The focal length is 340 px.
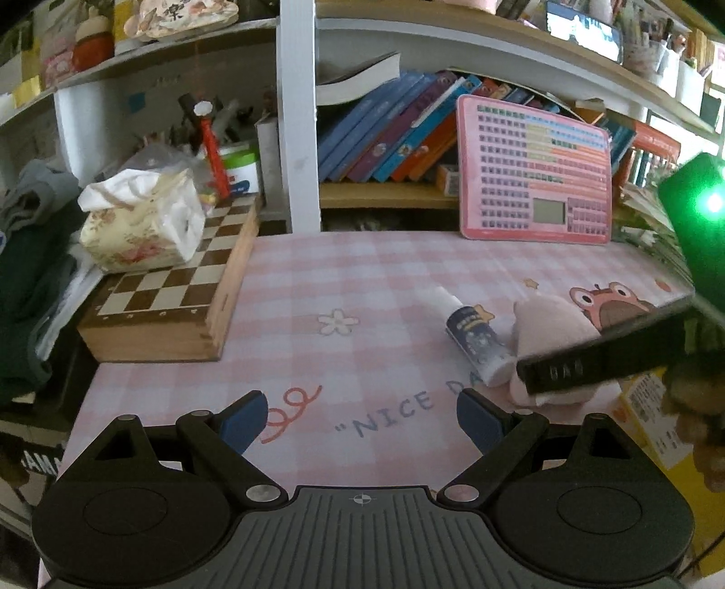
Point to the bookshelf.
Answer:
[385, 194]

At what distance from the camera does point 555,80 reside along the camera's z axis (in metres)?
0.508

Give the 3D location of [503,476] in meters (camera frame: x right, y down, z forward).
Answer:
(0.030, 0.036, 0.063)

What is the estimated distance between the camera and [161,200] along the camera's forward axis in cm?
27.1

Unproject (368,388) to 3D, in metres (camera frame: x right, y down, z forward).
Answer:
(0.003, 0.060, 0.263)

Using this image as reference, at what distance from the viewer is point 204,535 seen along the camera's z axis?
0.045m

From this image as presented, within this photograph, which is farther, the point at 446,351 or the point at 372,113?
the point at 372,113

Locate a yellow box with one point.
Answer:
(653, 421)

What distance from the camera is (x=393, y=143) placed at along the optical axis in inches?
18.64

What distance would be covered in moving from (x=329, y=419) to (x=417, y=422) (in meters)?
0.065

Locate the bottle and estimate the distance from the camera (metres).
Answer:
[471,335], 0.272 metres

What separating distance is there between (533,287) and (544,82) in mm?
500

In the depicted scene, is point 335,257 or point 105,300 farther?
point 335,257

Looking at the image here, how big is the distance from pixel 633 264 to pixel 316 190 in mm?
546

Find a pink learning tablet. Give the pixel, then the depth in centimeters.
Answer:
[535,172], 44.5 centimeters

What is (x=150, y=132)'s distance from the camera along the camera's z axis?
1.807 ft

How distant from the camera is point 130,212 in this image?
0.853 feet

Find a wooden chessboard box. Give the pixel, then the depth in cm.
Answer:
[167, 295], 26.9 cm

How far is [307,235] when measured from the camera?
45.2cm

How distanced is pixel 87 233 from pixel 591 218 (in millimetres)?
714

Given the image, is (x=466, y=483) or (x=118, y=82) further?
(x=118, y=82)

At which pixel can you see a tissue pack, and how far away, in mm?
[140,222], 256 mm

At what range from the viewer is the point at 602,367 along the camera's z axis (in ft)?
0.387
